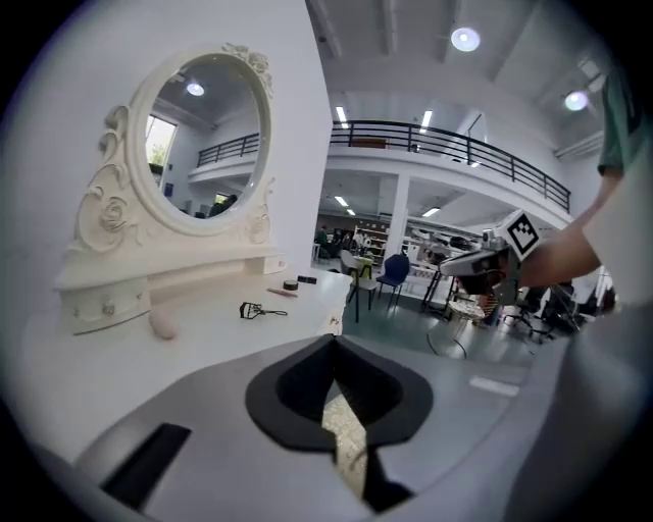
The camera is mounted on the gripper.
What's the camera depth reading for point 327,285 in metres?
0.58 m
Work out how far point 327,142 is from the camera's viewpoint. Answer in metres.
1.19 m
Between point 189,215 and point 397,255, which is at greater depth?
point 397,255
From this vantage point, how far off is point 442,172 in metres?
2.32 m
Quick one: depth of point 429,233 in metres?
2.76 m
